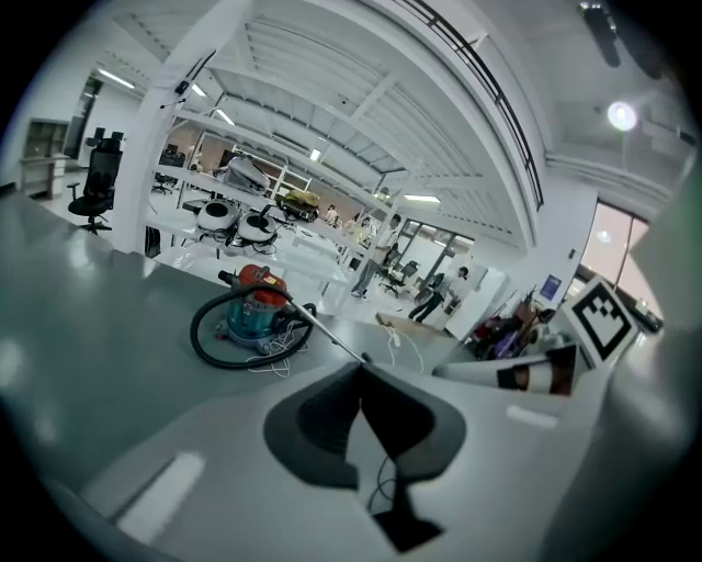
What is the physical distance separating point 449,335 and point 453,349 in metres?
0.900

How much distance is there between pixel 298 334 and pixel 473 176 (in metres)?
3.288

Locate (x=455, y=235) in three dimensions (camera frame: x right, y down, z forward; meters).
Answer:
(3.034, -1.356, 4.472)

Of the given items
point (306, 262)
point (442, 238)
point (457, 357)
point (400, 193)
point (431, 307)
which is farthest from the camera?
point (442, 238)

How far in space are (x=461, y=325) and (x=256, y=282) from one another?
3649 millimetres

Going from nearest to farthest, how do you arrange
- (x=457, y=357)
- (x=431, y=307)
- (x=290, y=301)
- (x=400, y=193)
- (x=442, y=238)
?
(x=290, y=301), (x=400, y=193), (x=457, y=357), (x=431, y=307), (x=442, y=238)

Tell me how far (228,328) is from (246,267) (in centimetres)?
36.9

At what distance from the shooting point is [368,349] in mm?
1405

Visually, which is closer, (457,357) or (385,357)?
(385,357)

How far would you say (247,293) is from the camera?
0.708m

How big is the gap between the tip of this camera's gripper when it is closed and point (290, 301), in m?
0.797

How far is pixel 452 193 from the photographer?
10.474 feet

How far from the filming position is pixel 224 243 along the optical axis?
1.024m

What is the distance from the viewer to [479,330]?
280.4 centimetres

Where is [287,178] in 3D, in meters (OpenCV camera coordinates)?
(-2.368, -3.582, 5.039)

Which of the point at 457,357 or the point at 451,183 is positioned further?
the point at 451,183

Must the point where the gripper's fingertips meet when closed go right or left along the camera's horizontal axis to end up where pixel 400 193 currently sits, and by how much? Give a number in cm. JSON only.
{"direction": "right", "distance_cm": 39.3}

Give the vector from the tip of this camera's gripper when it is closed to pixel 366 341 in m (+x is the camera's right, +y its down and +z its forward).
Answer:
(0.101, 0.532, 1.397)

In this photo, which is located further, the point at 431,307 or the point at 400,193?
the point at 431,307

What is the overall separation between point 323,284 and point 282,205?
1.258m

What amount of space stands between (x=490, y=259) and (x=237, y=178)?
4738 millimetres

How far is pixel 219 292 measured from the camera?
104.5 centimetres

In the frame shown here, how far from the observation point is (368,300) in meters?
3.426

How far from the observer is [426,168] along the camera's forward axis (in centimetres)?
282.2

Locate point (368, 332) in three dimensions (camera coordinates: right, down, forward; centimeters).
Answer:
(13.2, 54.3, 168.1)

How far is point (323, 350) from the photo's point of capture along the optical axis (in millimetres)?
1154

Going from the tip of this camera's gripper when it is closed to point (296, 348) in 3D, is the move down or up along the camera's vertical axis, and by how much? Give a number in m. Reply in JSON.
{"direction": "down", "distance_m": 0.400}
